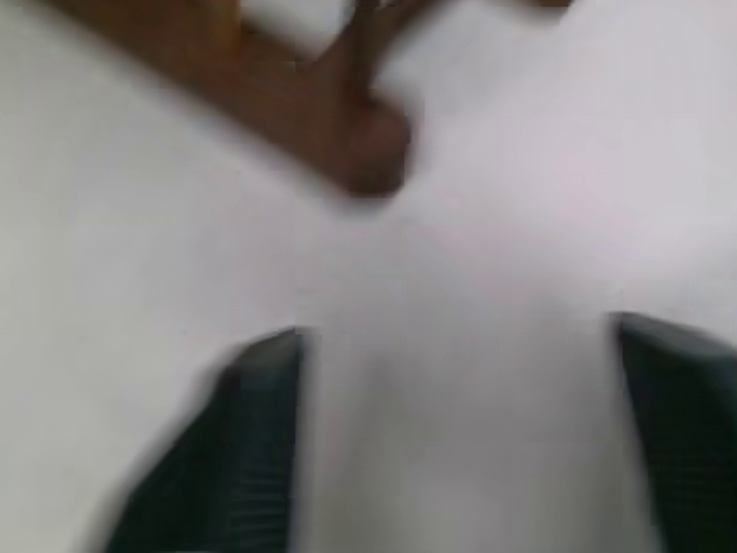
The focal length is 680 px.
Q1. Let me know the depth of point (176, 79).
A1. 6.8 inches

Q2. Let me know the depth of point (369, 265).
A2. 6.2 inches

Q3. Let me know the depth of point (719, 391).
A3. 2.8 inches

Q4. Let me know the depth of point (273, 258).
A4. 6.1 inches

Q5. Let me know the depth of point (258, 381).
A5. 3.0 inches

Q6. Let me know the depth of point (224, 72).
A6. 6.5 inches

